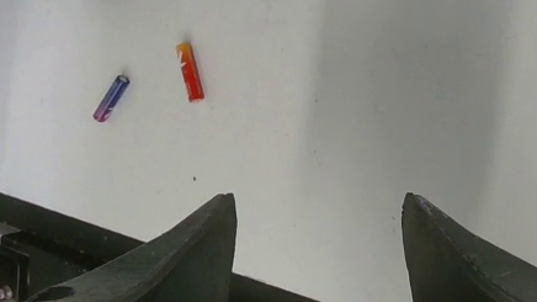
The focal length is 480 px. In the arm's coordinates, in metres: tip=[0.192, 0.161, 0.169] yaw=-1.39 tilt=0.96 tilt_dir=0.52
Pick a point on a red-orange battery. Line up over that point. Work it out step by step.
Red-orange battery: pixel (190, 70)
Spot straight below the gripper: (436, 175)
Offset right in the picture ≈ -0.173 m
Offset up in the picture ≈ 0.074 m
Picture right, in the arm's axes = (cos(yaw), sin(yaw)) = (cos(-1.39), sin(-1.39)) = (0.180, -0.984)
Picture up, in the arm's axes = (-sin(yaw), cos(yaw)) = (0.984, 0.180)
Move = offset right × picture right + offset up × picture up = -0.173 × (0.180, -0.984) + 0.074 × (0.984, 0.180) = (0.042, 0.184) m
Goal = tip + move = (0.192, 0.161) + (0.042, 0.184) = (0.234, 0.345) m
Length of the move = √(0.042² + 0.184²) = 0.189 m
Lined up already (within 0.02 m)? 0.189 ≥ 0.02, so no
